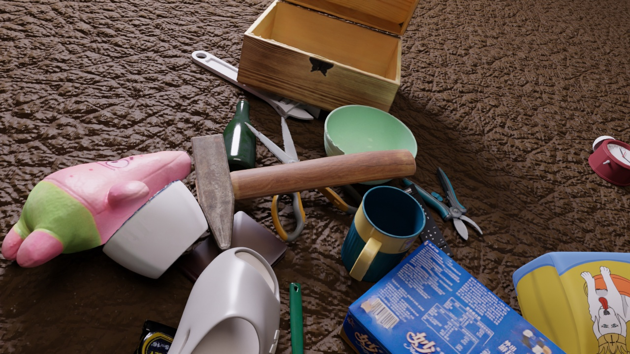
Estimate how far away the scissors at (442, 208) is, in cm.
73.9
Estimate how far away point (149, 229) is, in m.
0.487
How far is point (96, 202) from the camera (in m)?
0.487
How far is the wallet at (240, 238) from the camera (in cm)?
57.0
